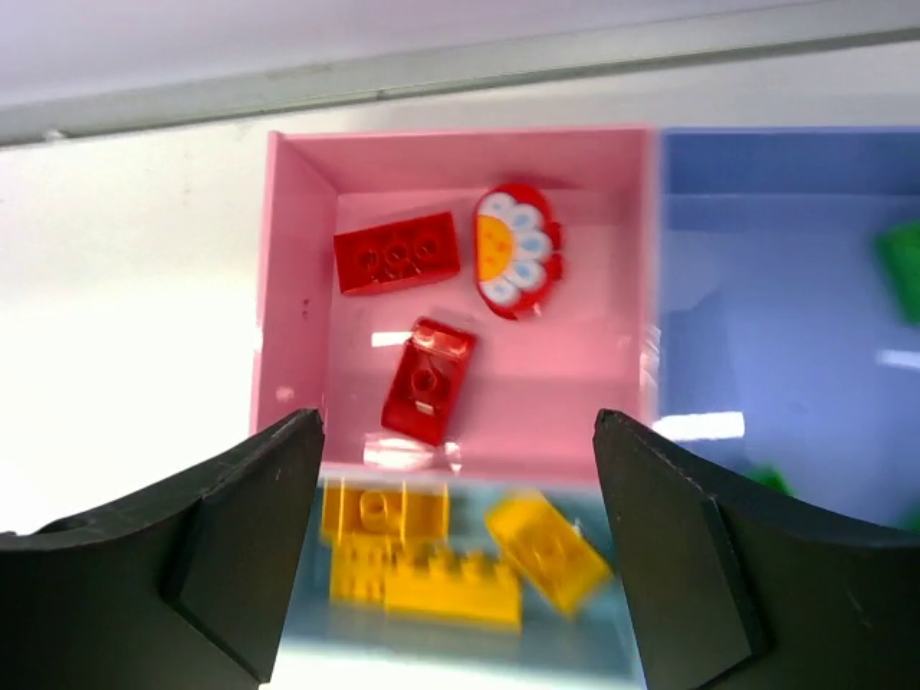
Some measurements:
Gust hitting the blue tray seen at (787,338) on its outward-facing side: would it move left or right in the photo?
left
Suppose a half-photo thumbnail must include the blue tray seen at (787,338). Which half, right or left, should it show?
right
